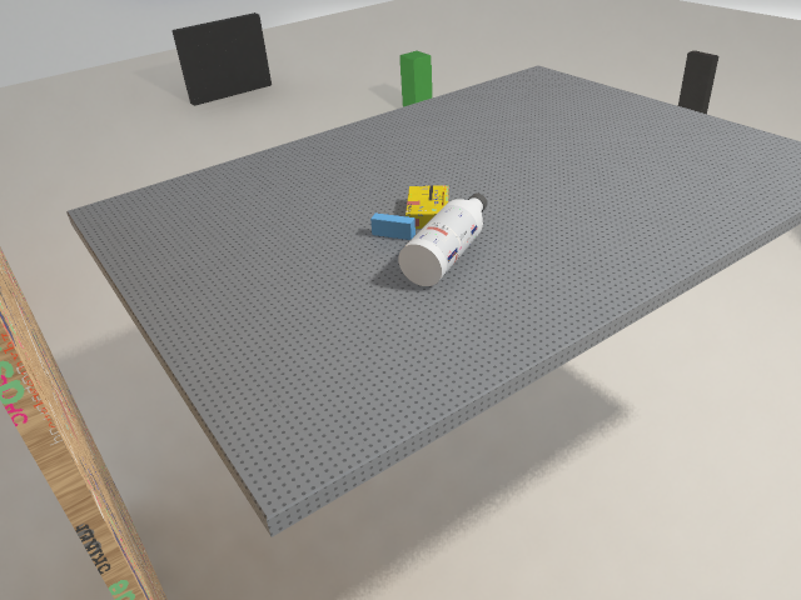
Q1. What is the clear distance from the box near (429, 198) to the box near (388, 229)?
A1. 1.1 centimeters

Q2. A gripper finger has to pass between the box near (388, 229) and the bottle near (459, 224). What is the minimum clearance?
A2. 3.6 centimeters

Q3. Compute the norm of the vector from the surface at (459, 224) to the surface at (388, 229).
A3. 13.5 centimeters

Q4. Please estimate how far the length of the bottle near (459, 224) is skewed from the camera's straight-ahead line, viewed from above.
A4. 31 deg

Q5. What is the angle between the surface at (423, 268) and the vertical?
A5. 0 deg

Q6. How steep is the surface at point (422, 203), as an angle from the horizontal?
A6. 0 deg

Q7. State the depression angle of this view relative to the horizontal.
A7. 36 deg

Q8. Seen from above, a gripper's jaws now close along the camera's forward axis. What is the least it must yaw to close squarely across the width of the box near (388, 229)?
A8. 20 deg

